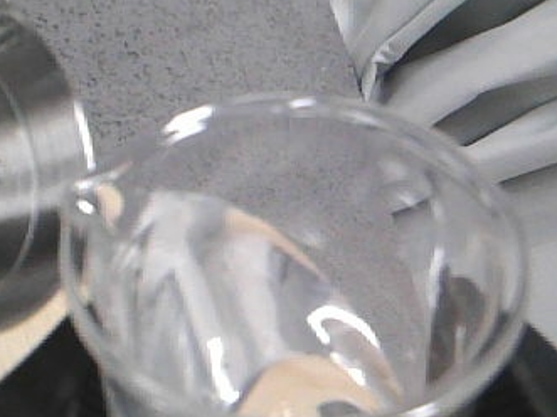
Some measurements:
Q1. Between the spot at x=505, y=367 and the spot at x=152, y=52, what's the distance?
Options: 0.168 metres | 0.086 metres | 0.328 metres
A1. 0.328 metres

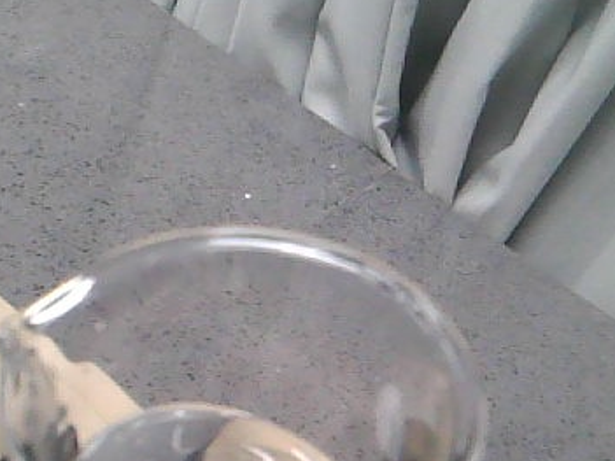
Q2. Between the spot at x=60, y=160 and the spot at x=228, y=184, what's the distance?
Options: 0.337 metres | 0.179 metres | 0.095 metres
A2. 0.095 metres

